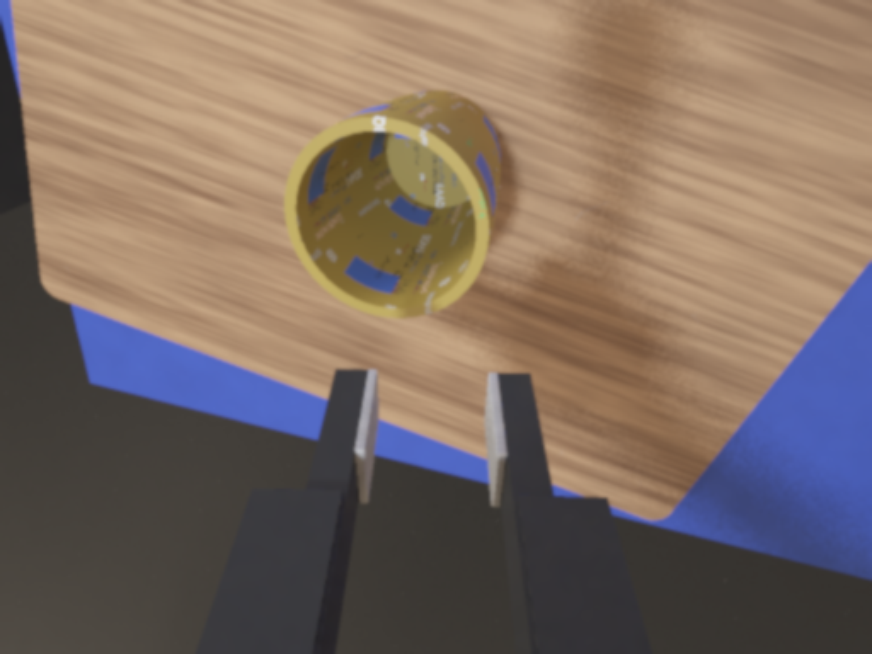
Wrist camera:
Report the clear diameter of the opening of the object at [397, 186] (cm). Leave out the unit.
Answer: 7
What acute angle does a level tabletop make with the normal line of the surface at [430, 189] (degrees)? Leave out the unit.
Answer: 90
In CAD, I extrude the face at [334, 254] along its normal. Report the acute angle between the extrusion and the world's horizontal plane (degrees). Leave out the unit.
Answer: 2
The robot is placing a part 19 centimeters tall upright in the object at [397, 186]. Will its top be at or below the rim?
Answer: no
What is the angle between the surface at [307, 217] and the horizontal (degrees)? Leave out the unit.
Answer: 88
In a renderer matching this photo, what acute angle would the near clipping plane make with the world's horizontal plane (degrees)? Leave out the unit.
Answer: 34
